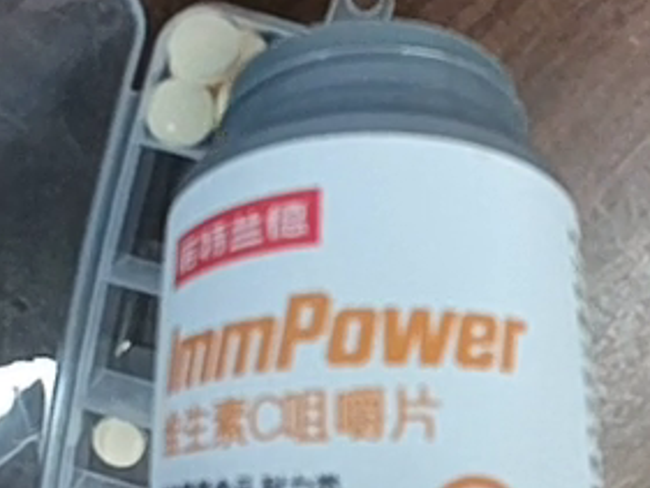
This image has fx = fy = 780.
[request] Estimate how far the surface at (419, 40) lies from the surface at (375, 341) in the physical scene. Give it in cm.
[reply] 4 centimetres.
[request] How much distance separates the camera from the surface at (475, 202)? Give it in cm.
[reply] 8 centimetres.
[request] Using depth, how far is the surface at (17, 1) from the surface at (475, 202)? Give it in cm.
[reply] 11 centimetres.
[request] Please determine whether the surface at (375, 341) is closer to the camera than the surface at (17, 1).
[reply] Yes.
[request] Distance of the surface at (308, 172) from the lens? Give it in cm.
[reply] 8 centimetres.
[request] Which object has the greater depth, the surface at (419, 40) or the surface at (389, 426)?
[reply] The surface at (419, 40).
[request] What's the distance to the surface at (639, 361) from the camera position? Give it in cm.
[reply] 16 centimetres.
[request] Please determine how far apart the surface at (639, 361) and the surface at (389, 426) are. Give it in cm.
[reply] 11 centimetres.
